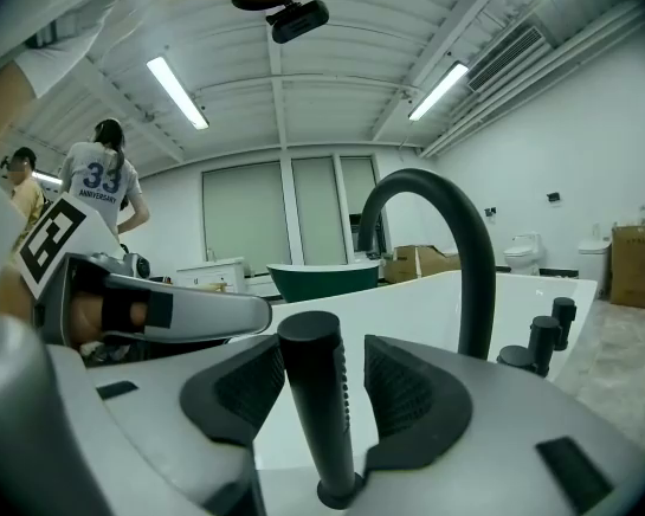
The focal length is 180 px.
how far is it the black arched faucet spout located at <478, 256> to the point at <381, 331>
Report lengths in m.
~0.78 m
